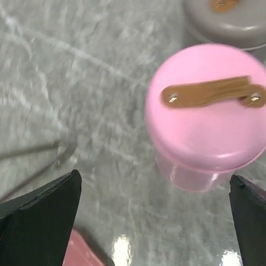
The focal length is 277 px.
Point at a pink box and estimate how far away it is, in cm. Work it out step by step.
Position in the image: (212, 118)
Opposite edges: (173, 55), (243, 167)
Size in pixels = √((243 − 173)² + (167 − 55)²) = 132 px
Real size ≈ 10.5 cm
Distance = focal length × real size / size in pixels = 277 × 10.5 / 132 = 22.0 cm
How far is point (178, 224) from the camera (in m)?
0.345
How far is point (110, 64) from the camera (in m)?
0.410
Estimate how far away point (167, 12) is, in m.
0.437
